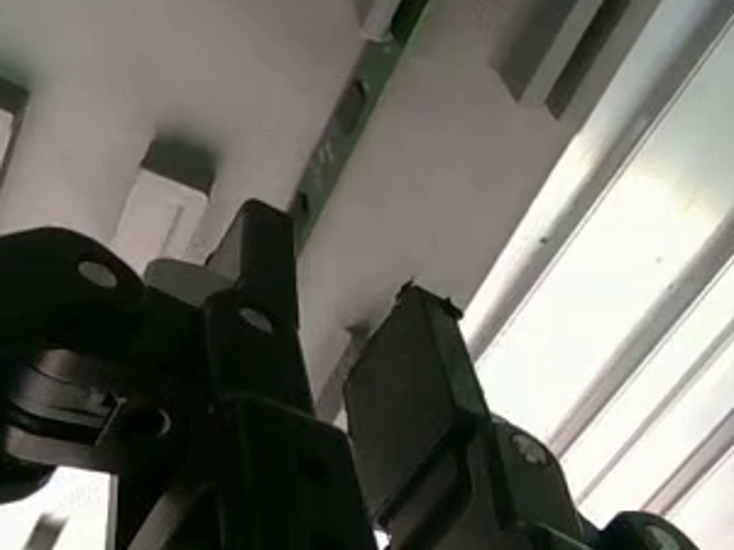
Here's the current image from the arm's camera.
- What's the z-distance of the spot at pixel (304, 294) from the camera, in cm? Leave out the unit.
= 24.8
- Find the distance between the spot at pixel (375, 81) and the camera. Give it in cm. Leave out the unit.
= 21.6
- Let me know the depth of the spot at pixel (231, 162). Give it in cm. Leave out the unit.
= 23.1
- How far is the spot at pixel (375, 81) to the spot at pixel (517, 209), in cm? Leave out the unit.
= 5.0
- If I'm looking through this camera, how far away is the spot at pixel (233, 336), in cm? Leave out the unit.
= 11.3
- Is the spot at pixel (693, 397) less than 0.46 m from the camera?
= Yes
